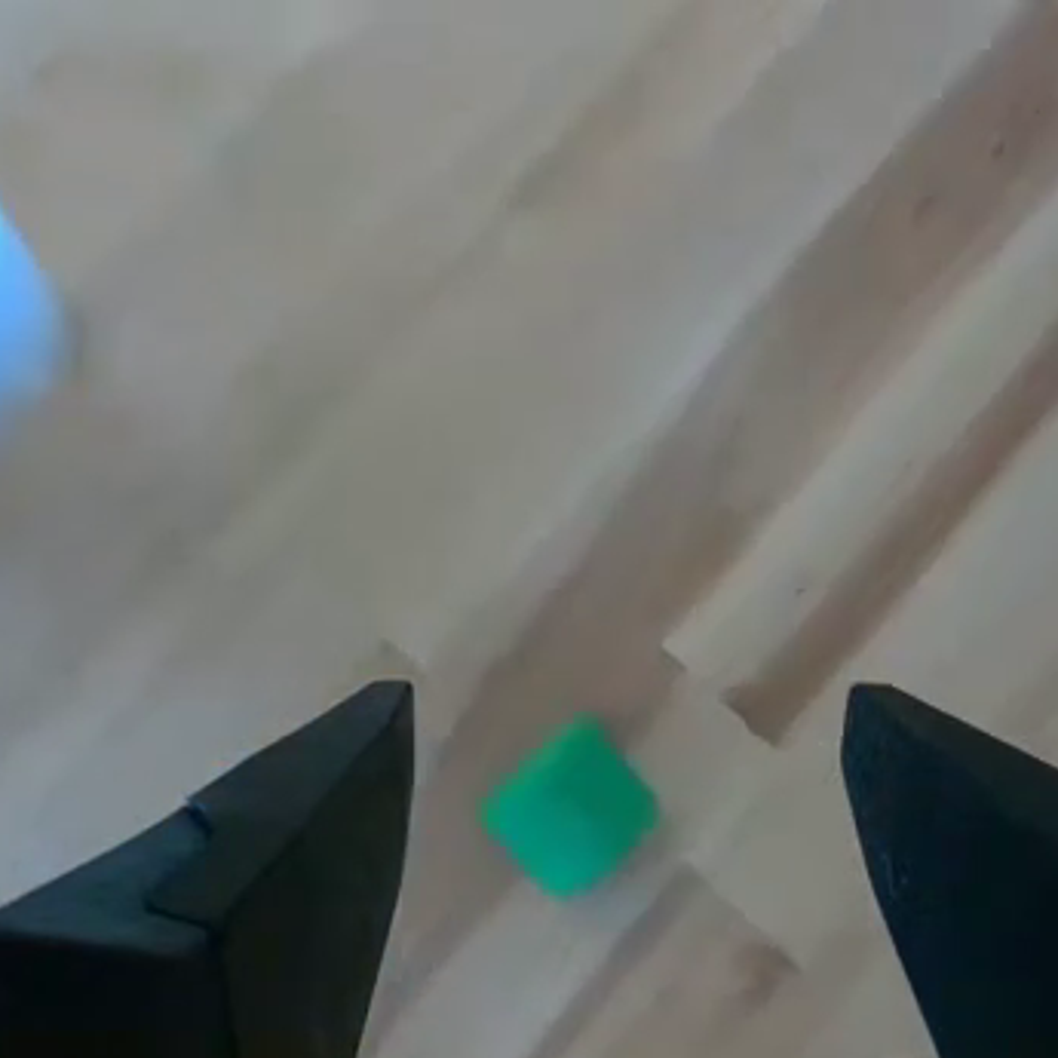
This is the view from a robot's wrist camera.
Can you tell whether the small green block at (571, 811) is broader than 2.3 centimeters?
yes
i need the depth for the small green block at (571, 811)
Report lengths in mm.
252 millimeters
